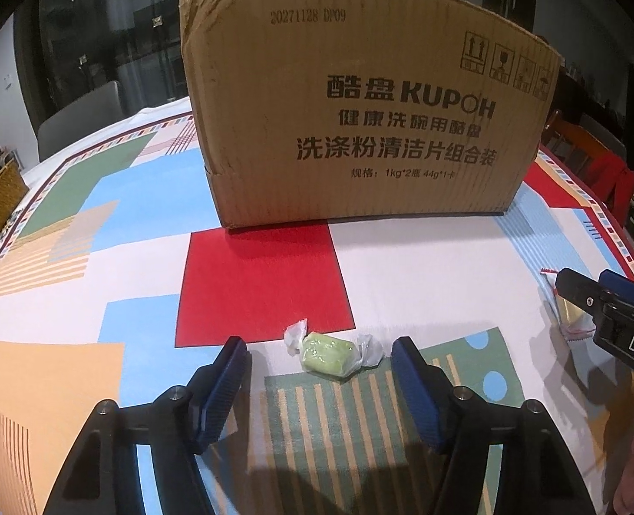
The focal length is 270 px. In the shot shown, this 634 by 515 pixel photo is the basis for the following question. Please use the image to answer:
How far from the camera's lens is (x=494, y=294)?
14.2 cm

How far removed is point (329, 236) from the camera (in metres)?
0.17

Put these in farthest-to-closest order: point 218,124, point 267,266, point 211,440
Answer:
point 267,266
point 218,124
point 211,440

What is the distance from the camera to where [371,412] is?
10.3 centimetres

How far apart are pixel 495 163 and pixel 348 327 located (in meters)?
0.15

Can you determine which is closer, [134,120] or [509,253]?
[509,253]

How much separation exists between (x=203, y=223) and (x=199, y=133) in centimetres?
7.9

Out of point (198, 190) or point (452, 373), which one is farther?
point (198, 190)

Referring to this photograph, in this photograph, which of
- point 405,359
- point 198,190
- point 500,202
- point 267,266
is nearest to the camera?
point 405,359

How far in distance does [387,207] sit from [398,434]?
5.37 inches

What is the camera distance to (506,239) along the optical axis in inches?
6.89

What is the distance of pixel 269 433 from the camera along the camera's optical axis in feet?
0.32

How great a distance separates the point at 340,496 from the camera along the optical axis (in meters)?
0.08

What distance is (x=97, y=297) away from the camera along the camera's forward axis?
0.460 feet

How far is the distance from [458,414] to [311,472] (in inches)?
2.63

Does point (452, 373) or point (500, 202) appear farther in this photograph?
point (500, 202)

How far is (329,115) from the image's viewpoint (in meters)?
0.12

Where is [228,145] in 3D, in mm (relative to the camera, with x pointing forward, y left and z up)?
(125, 46, 59)

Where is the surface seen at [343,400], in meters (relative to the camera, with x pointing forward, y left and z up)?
(0.107, -0.012, -0.064)

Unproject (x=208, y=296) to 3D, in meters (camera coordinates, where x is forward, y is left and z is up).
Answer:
(0.143, 0.062, -0.022)

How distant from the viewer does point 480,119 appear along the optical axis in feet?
0.41

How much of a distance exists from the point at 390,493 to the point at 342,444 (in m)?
0.03

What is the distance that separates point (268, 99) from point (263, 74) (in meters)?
0.01
